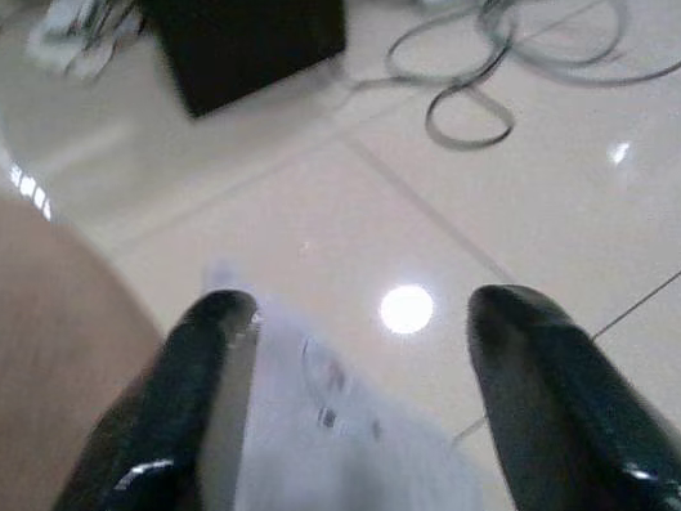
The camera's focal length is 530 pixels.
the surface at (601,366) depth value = 0.069 m
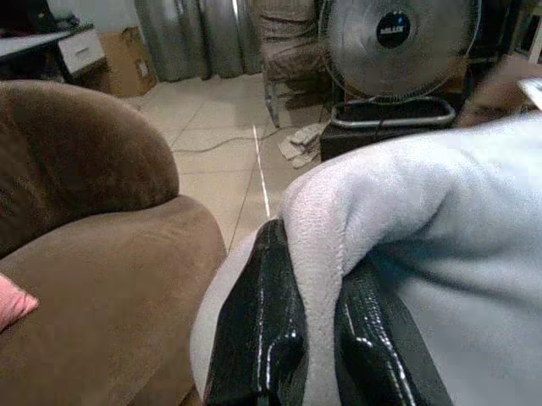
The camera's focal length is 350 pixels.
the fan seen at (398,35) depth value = 0.976 m
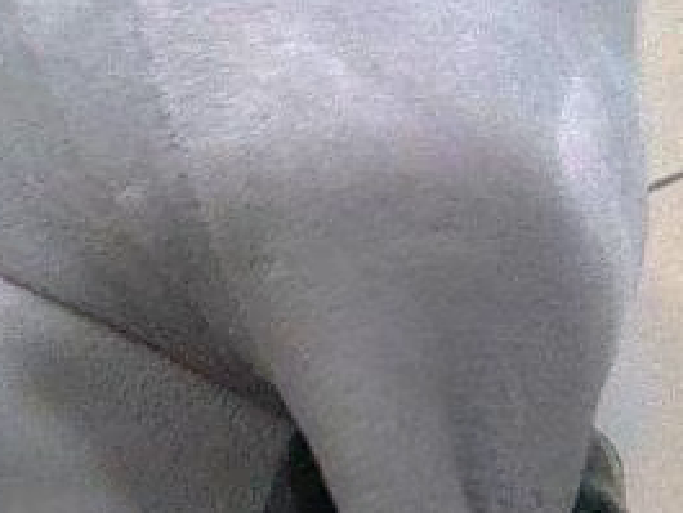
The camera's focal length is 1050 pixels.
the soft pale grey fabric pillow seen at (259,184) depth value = 0.074 m
